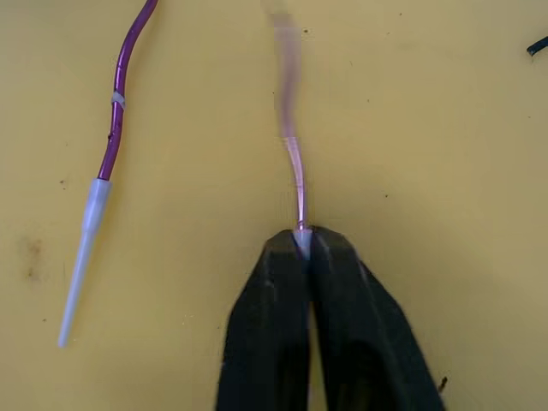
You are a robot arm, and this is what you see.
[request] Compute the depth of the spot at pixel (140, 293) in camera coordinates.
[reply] The spot at pixel (140, 293) sits about 9.3 cm away.
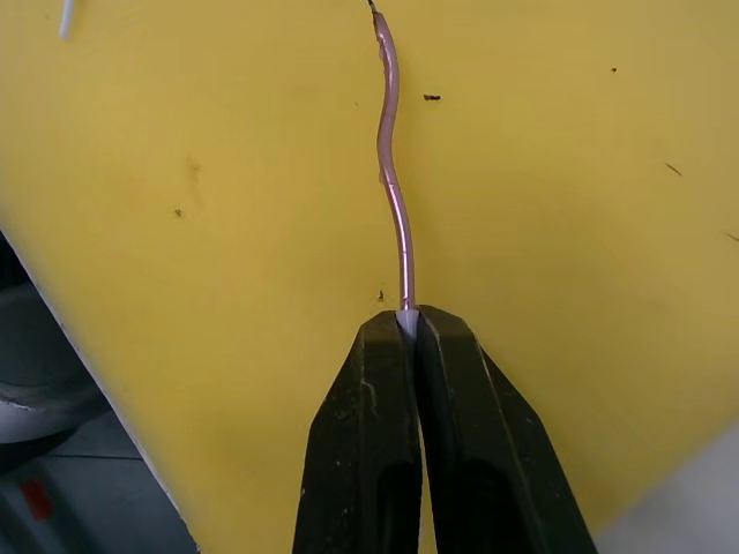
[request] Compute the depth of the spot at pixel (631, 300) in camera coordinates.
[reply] The spot at pixel (631, 300) sits about 10.5 cm away.
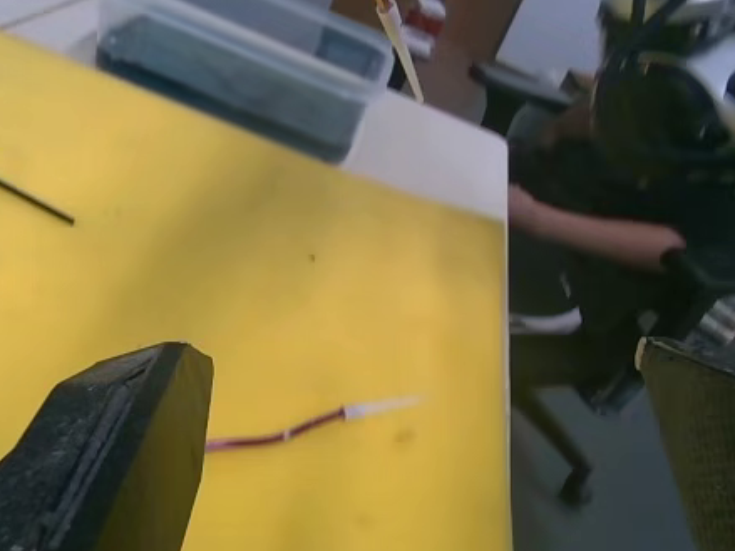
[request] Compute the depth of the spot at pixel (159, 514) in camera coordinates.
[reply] The spot at pixel (159, 514) sits about 7.2 cm away.
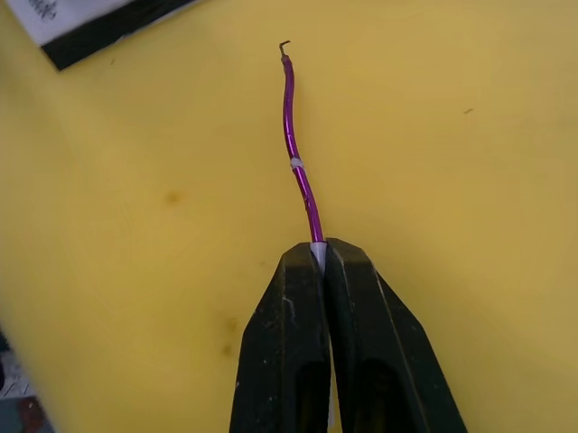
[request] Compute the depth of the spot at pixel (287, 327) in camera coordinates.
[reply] The spot at pixel (287, 327) sits about 6.5 cm away.
